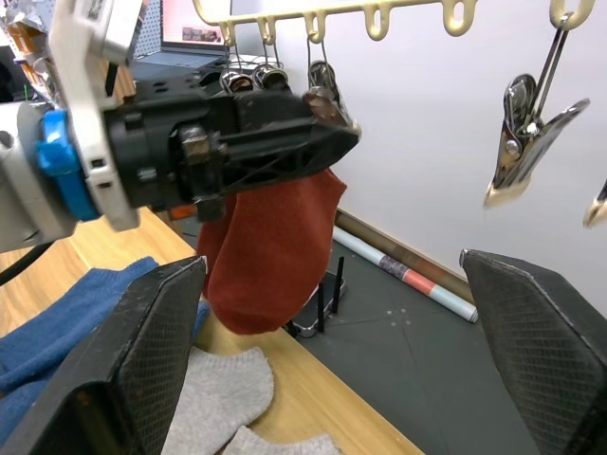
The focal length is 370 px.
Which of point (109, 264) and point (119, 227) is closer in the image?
point (119, 227)

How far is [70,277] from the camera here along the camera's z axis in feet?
1.319

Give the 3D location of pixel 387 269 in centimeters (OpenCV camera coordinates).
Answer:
(29.0, 15.2, 127.7)

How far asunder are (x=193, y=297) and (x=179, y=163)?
0.257 ft

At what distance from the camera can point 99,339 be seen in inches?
2.48

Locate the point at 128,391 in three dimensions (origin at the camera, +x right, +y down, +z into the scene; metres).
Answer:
(-0.029, 0.027, 0.060)

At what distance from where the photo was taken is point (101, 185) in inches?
5.72

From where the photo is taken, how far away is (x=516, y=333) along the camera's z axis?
3.11 inches

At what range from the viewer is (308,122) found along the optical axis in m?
0.169

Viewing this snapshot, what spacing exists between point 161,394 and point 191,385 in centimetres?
25.1

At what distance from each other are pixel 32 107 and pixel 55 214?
1.76 inches

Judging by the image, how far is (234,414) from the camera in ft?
0.913

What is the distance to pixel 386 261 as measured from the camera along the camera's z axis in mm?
1272

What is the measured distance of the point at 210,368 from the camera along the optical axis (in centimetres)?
30.6

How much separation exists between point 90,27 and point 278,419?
271 mm

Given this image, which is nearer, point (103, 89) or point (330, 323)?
point (103, 89)

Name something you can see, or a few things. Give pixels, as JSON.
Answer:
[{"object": "clip hanger", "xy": [379, 12]}]

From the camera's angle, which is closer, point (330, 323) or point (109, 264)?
point (109, 264)
